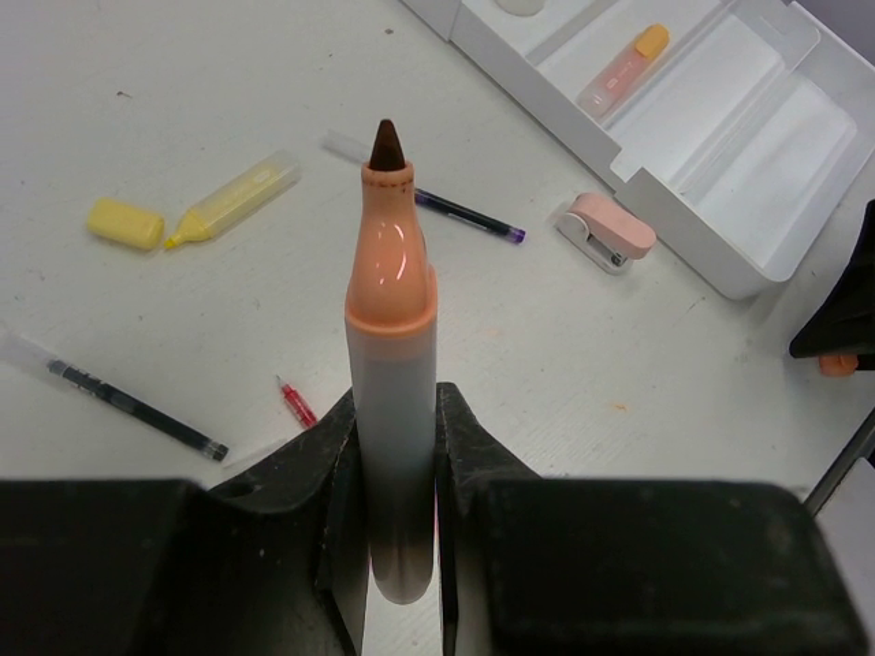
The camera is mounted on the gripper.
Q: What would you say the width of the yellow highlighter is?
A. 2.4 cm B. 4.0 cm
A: A
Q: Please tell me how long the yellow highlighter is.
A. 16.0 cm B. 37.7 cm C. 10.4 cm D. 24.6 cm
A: C
